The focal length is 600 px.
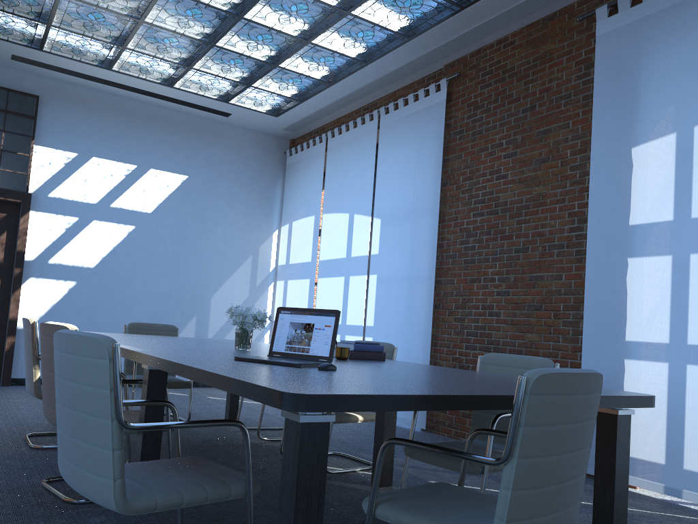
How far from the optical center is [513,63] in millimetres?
5834

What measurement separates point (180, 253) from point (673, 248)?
21.5 feet

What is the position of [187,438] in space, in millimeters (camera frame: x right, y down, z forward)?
(-1353, 1271, 5048)

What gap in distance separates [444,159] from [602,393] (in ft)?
14.5

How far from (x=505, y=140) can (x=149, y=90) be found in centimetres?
492

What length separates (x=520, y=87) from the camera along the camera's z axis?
5726 millimetres

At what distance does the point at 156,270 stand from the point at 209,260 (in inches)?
31.6

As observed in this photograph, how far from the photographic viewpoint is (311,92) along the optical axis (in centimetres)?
780

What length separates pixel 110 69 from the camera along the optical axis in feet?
24.7

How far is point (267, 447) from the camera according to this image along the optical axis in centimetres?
493

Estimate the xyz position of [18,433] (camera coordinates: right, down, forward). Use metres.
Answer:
(-2.60, 1.16, 4.75)

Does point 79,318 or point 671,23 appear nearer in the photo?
point 671,23

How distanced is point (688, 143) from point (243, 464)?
386 cm

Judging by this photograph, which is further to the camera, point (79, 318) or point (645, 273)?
point (79, 318)

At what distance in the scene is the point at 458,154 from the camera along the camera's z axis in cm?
637

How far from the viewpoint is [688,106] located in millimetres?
4276

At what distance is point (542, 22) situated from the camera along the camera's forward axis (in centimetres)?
558

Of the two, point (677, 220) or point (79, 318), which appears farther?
point (79, 318)

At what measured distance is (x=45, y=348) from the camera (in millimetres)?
3317

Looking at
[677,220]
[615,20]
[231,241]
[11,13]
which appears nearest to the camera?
[677,220]

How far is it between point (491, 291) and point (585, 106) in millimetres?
1828

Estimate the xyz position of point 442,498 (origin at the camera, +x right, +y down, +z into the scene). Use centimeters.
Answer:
(34, 78, 222)

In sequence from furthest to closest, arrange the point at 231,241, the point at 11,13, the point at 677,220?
the point at 231,241
the point at 11,13
the point at 677,220
